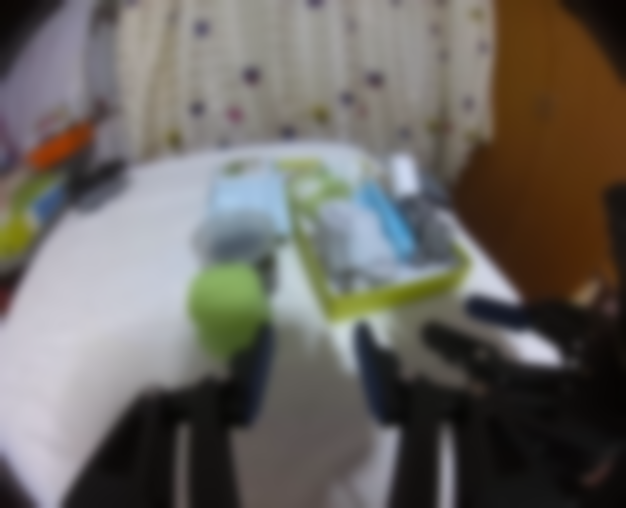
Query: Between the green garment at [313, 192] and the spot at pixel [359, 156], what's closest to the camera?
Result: the green garment at [313, 192]
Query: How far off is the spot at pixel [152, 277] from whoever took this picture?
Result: 220mm
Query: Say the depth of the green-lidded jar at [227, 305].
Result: 131mm
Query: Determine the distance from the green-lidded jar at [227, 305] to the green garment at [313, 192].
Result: 190mm
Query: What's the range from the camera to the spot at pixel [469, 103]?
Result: 617mm
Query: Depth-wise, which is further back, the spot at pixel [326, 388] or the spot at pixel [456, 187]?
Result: the spot at pixel [456, 187]
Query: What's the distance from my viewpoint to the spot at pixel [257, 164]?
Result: 275mm
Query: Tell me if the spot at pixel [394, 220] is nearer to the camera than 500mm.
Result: yes
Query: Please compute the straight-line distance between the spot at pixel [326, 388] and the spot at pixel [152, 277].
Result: 208mm
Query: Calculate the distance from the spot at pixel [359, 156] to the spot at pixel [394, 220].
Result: 370mm
